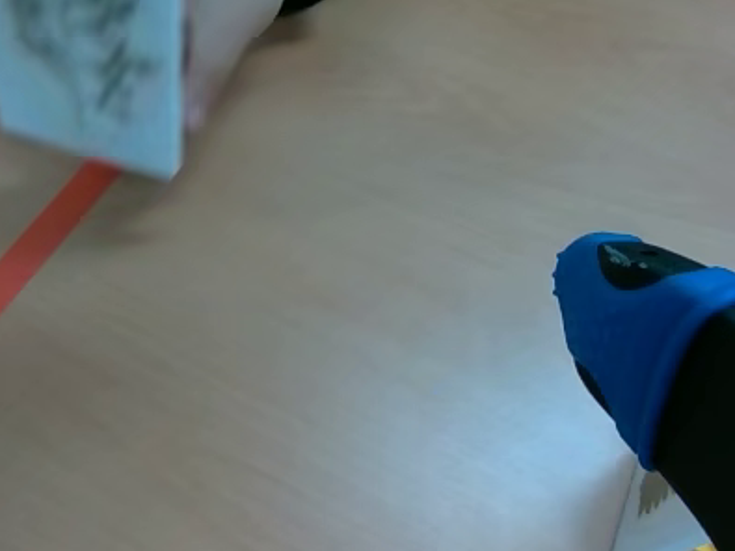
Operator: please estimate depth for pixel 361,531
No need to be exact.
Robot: 12 inches.
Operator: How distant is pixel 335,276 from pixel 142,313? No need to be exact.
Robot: 4 inches.
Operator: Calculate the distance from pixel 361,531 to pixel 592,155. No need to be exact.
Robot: 10 inches.
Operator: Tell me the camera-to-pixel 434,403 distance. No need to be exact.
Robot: 13 inches.
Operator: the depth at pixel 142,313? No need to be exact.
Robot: 13 inches.
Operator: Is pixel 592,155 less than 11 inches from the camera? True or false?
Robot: False.
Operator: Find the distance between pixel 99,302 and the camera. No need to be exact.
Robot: 13 inches.
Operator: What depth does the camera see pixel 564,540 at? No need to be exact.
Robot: 12 inches.
